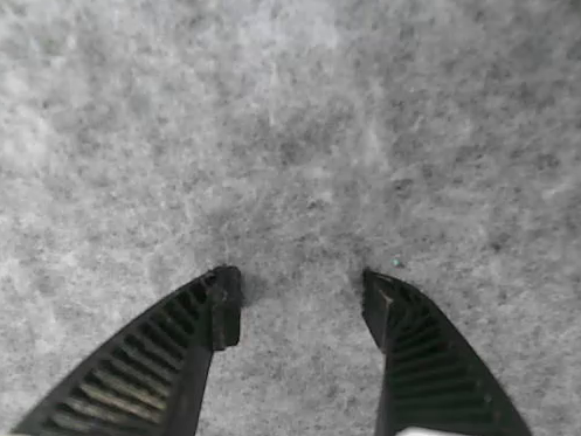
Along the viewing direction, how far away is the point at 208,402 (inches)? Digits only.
5.3
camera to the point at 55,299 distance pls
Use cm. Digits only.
12.2
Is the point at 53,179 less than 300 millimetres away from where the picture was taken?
Yes.
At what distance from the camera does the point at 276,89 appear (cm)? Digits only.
10.0
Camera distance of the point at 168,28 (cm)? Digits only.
9.5
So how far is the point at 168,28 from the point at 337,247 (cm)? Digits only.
5.6
